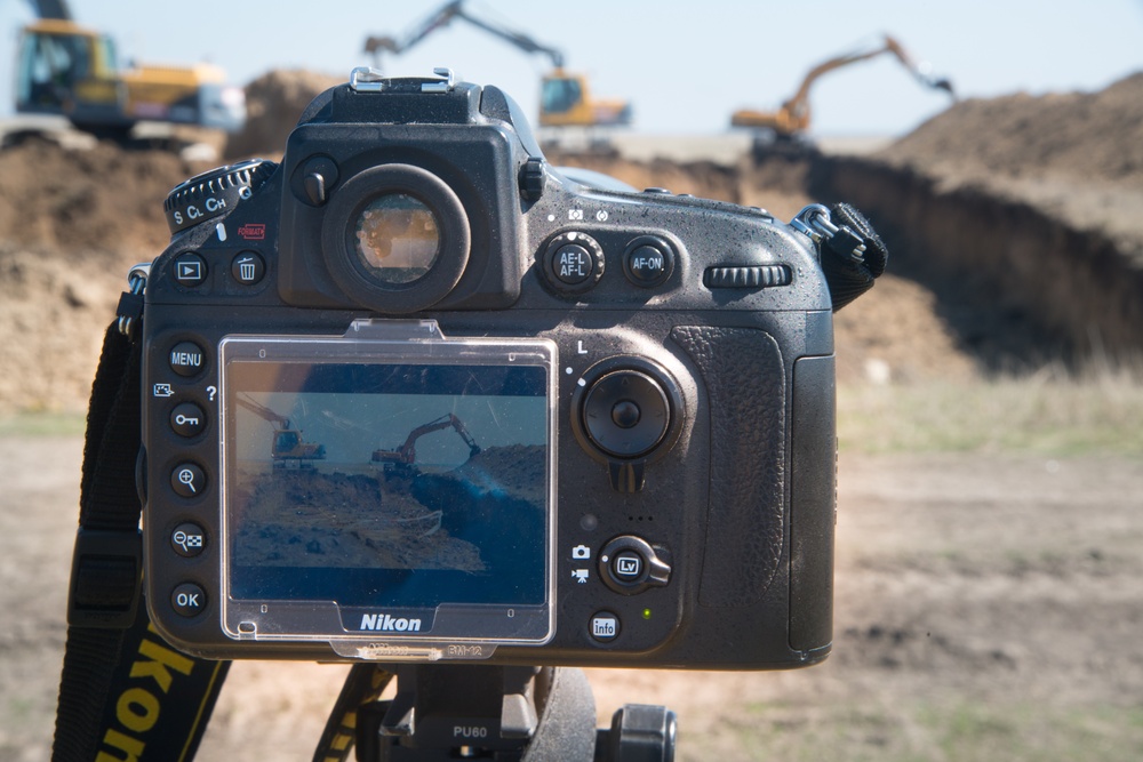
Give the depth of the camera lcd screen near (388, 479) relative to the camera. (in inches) ~15.6 inches.
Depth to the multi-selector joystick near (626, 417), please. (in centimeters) ~39.5 centimeters.
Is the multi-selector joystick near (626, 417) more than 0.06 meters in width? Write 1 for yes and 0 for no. 0
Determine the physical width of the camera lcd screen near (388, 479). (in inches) ~2.7 inches.
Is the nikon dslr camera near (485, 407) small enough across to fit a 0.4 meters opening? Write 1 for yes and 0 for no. 1
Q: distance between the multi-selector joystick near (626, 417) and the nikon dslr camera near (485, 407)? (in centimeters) ~3.0 centimeters.
